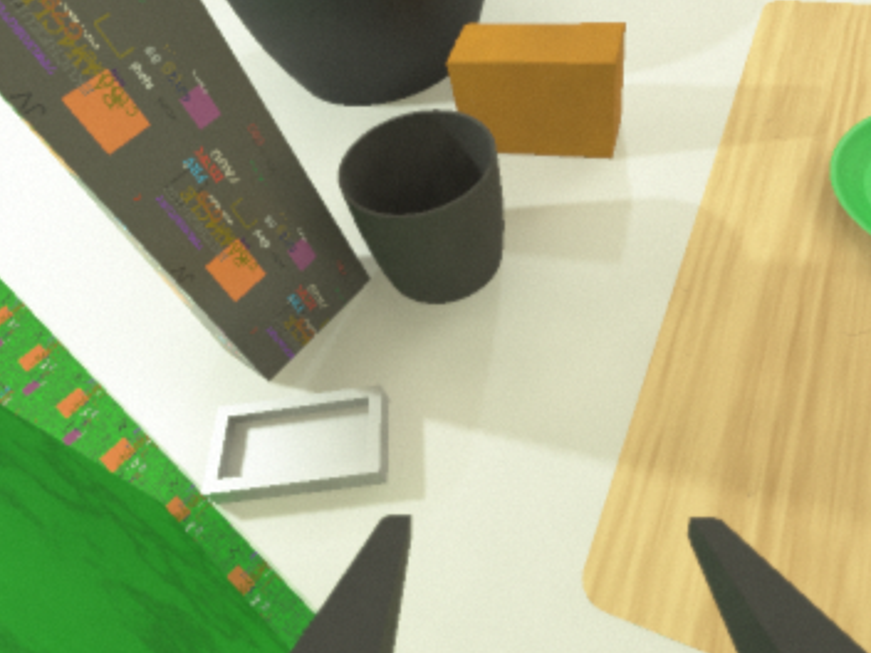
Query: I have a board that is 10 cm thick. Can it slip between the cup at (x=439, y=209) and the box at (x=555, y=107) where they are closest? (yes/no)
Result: no
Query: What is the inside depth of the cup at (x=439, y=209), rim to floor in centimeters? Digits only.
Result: 6
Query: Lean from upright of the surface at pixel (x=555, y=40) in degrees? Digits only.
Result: 90
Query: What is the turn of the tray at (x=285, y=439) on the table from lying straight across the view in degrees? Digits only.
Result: 2
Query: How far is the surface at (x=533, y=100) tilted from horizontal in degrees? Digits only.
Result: 90
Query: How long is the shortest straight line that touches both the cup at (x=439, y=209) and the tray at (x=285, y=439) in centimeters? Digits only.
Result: 6
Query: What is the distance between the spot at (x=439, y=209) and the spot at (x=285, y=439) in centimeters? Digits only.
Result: 13
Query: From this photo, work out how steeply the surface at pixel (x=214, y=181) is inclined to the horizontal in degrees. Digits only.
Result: 78
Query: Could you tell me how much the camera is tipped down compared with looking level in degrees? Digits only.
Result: 52
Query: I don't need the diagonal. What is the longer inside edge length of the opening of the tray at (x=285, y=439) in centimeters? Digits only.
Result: 7
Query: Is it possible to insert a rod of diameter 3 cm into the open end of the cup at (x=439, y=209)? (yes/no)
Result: yes
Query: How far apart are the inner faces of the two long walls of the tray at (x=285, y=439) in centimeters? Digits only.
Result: 3
